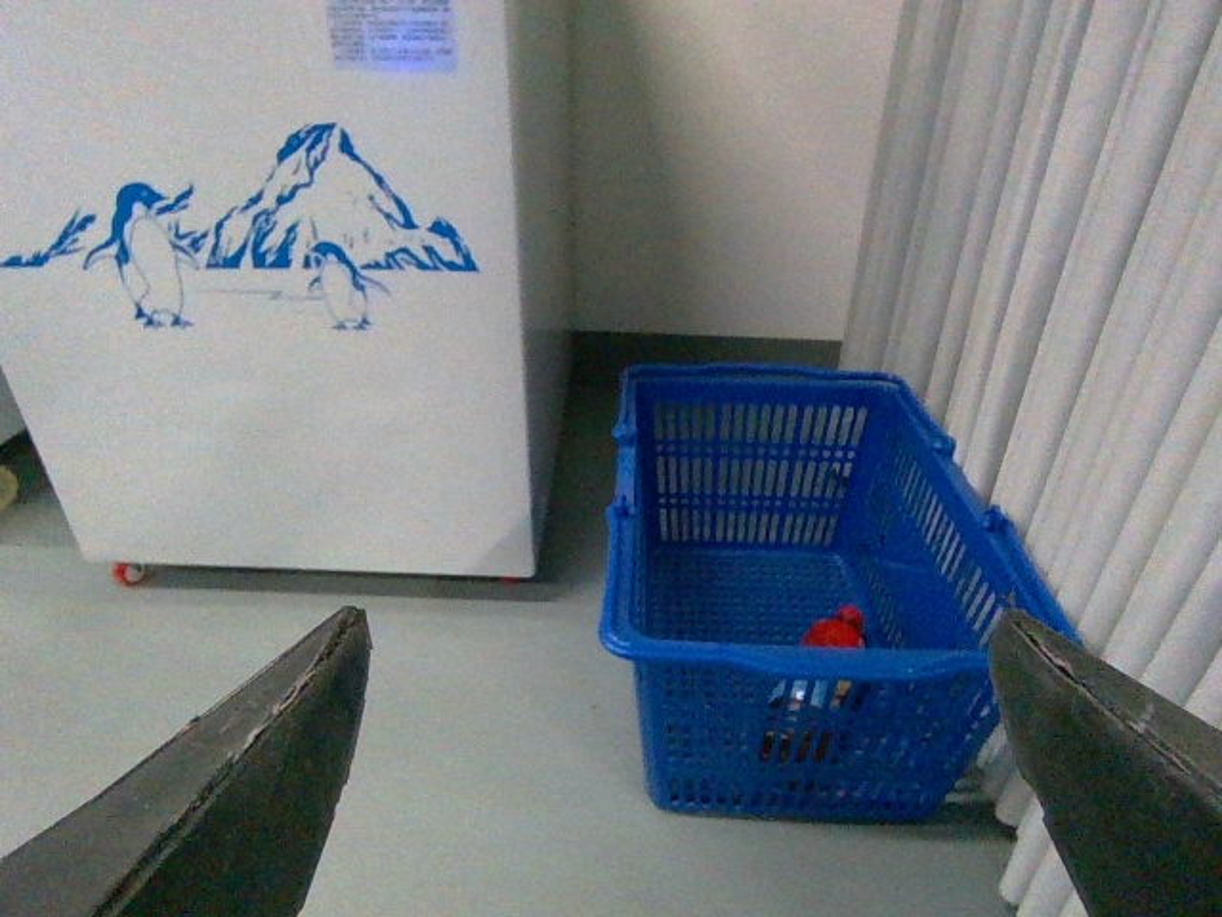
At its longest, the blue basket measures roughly four hundred seventy-four millimetres.
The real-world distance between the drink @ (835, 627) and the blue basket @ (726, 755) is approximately two hundred twenty-five millimetres.
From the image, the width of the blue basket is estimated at three hundred thirty-two millimetres.
